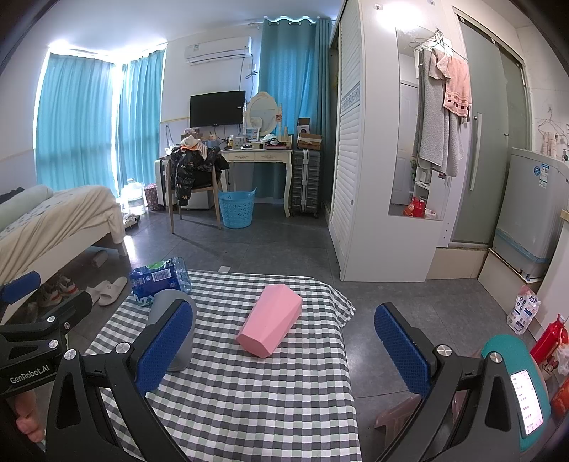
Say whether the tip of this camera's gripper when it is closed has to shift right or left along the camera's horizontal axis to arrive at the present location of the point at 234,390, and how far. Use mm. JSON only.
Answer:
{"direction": "left", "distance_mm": 63}

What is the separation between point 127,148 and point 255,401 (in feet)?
12.51

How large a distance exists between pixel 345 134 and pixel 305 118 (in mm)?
1076

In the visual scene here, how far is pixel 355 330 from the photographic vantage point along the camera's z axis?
0.93 m

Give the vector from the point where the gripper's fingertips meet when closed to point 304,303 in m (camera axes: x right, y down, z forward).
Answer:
(0.033, 0.077, 0.244)

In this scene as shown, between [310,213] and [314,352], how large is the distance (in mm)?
2231

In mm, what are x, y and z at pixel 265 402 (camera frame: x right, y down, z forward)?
(-23, 189, 202)

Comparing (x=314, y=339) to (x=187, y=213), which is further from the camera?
(x=187, y=213)

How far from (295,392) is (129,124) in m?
3.87

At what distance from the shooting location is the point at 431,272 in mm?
1256

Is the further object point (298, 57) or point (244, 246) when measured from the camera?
point (298, 57)

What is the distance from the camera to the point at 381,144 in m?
0.94

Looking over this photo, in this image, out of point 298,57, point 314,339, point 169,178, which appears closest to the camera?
point 314,339

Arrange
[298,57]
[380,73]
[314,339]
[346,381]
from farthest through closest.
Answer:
[298,57]
[380,73]
[314,339]
[346,381]

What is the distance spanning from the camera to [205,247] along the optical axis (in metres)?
1.62

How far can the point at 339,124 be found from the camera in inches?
66.32

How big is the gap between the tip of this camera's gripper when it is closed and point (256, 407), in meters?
0.17

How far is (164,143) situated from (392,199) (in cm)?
290.3

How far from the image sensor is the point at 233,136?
89.14 inches

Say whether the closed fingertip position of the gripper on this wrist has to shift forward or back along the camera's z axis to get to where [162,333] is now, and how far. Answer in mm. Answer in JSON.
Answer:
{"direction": "back", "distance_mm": 55}

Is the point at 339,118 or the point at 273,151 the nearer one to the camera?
the point at 339,118

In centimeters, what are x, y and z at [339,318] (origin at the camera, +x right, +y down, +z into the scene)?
(10.9, 15.8, 40.7)

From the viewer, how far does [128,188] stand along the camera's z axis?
2162 millimetres

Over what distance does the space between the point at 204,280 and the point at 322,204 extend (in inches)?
82.26

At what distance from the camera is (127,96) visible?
88.69 inches

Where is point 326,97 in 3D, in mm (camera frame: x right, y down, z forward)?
(476, -1598, 2090)

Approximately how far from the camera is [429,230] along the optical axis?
43.33 inches
